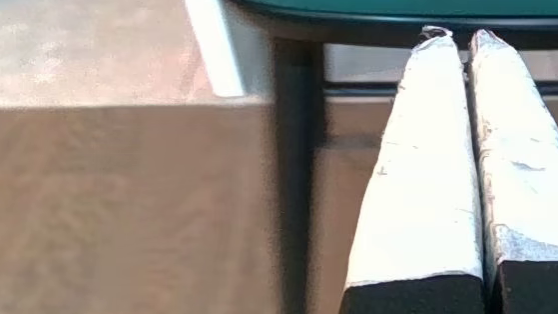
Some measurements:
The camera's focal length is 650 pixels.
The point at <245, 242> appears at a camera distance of 0.90 m.
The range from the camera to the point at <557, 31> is 0.30 m.
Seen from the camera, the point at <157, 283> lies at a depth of 0.88 m.
